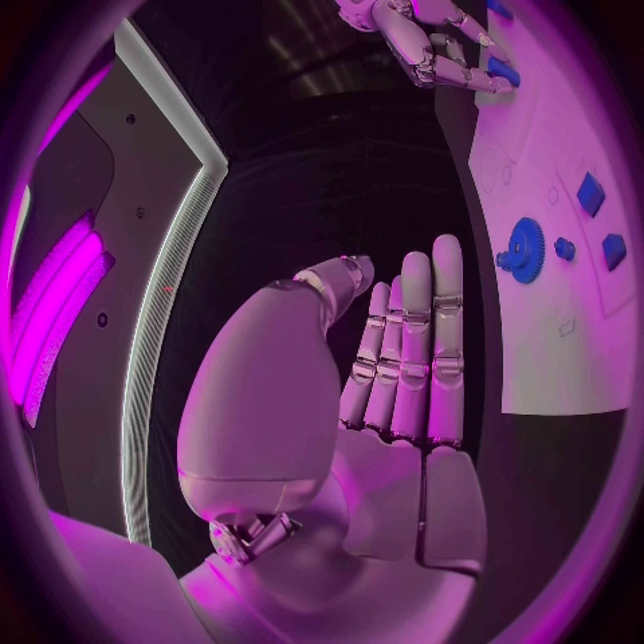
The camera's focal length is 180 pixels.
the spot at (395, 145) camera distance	0.831 meters
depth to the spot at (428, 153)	0.766 meters
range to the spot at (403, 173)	0.779 meters
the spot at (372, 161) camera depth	0.844 meters
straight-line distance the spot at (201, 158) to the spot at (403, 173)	1.490 meters
